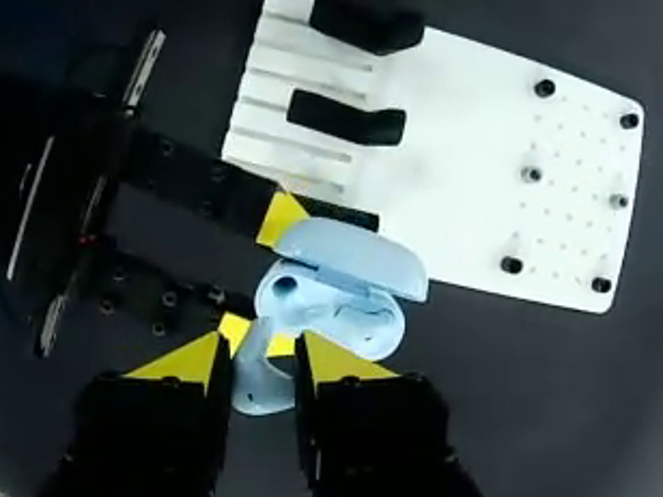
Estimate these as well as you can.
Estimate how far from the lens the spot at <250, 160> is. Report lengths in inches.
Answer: 10.8 inches
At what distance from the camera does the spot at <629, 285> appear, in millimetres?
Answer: 301 millimetres
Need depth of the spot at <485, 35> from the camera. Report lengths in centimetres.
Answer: 27.9 centimetres
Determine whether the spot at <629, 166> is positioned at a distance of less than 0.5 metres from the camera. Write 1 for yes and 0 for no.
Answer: 1
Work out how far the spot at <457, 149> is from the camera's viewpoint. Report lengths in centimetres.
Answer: 27.9 centimetres
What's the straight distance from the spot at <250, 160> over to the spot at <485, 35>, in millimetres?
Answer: 183 millimetres
